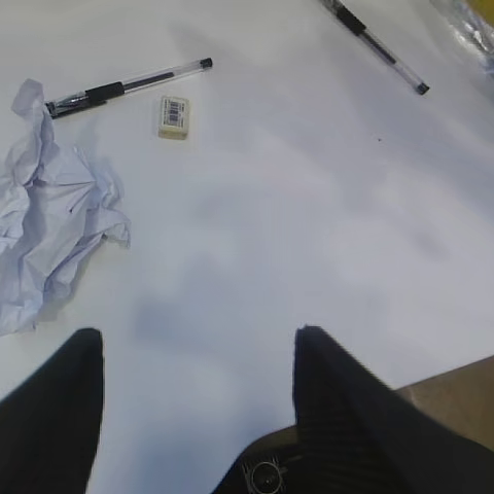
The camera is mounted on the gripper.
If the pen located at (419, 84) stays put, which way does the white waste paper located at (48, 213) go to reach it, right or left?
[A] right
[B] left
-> A
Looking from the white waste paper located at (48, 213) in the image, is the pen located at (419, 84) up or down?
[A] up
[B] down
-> A
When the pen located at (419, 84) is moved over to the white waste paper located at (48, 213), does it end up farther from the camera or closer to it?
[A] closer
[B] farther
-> A
